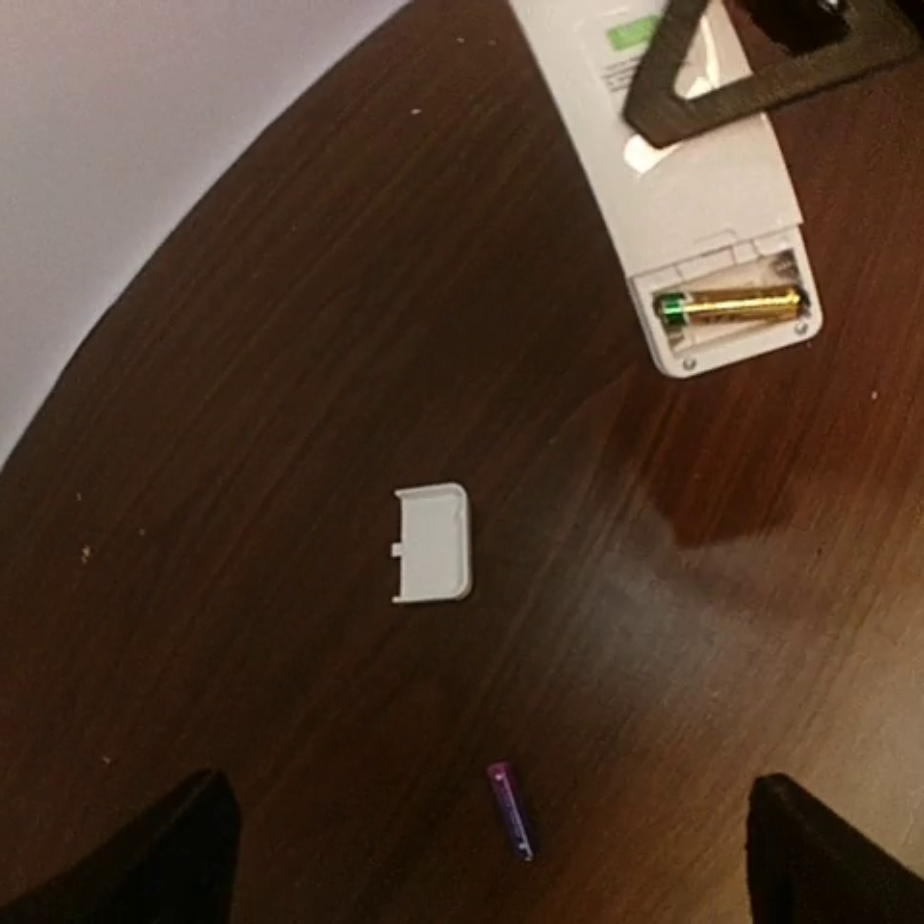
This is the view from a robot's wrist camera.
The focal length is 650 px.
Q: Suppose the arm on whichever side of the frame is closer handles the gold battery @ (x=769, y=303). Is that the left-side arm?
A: no
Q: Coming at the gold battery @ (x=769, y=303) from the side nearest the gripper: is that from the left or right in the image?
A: left
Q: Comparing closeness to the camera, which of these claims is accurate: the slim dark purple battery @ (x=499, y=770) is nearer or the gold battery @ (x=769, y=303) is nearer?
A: the gold battery is nearer
